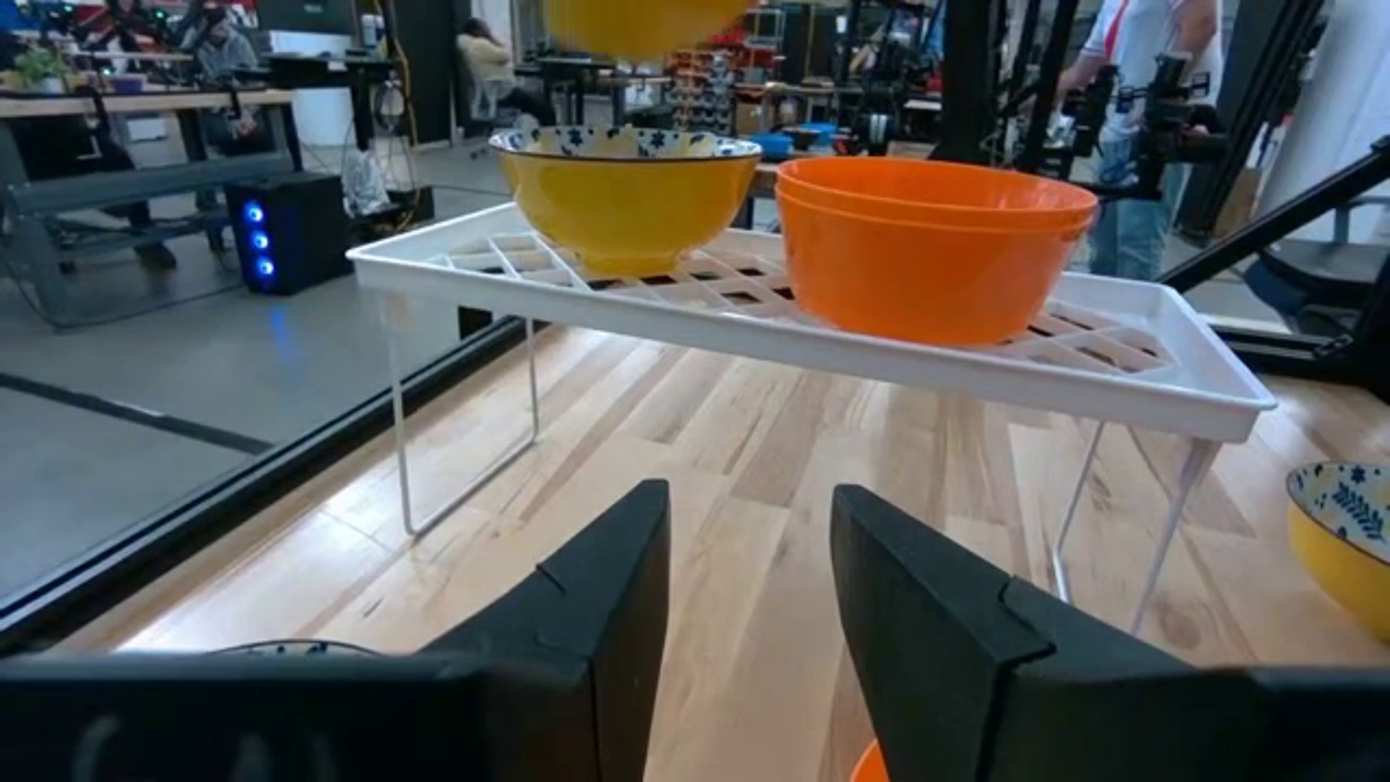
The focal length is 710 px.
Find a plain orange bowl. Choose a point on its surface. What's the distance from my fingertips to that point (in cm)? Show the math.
Where the fingertips would meet: pixel (766, 521), depth ~ 11.0 cm
Plain orange bowl: pixel (928, 283), depth ~ 24.0 cm
Ahead = object depth - fingertip depth = 24.0 - 11.0 = 13.0 cm
Right of the fingertips ~ 6.8 cm
Down from the fingertips ~ -5.8 cm
Total distance = sqrt(ahead**2 + right**2 + down**2) = sqrt(13.0**2 + 6.8**2 + (-5.8)**2) = 15.8 cm
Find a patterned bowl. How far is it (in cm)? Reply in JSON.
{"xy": [1338, 489], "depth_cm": 38.2}
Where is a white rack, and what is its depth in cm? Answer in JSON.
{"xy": [1113, 333], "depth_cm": 29.1}
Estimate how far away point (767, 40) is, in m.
2.982
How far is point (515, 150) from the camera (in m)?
0.287
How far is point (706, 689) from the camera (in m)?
0.297
